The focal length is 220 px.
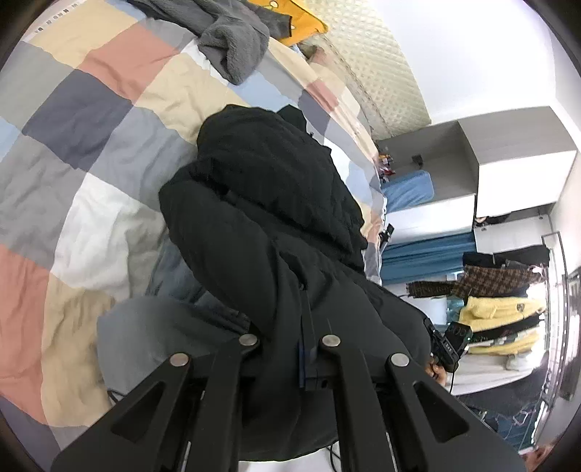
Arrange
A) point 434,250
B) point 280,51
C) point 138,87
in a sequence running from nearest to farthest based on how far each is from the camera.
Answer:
point 138,87, point 280,51, point 434,250

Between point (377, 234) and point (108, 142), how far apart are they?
3.582 feet

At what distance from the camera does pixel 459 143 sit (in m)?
1.280

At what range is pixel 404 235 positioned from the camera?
202.4cm

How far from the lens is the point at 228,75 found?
17.58 inches

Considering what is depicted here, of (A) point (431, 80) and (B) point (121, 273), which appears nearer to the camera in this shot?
(B) point (121, 273)

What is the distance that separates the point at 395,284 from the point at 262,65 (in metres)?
2.251

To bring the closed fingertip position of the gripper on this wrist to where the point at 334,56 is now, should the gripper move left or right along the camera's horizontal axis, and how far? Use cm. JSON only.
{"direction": "right", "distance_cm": 26.0}

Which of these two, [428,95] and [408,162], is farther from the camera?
[408,162]

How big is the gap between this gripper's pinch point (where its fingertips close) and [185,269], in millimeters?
246

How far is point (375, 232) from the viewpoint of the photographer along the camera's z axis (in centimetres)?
101.3

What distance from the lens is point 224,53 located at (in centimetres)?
40.4

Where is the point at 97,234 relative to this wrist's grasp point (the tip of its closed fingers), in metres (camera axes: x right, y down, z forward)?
(-0.253, -0.040, 0.086)

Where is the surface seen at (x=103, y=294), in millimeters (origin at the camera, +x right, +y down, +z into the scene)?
(-241, 73, 211)

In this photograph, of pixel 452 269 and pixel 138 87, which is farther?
pixel 452 269

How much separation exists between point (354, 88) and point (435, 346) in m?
1.375

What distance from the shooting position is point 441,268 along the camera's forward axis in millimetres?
1872

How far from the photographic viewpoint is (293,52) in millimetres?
643

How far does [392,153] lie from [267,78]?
1388mm

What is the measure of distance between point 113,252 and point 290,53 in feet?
2.825

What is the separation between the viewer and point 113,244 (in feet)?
0.770

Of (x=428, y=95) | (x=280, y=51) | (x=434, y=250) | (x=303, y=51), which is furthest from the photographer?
(x=434, y=250)

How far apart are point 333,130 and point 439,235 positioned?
1.757m

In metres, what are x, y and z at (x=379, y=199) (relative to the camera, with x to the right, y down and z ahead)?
(0.500, -0.214, 1.142)

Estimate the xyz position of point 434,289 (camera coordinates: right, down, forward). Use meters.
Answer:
(1.016, 0.355, 1.276)

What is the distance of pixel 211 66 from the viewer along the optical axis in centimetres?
41.6

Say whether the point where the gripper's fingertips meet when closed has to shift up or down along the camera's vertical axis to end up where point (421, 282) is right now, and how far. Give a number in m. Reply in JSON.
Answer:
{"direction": "down", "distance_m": 0.276}
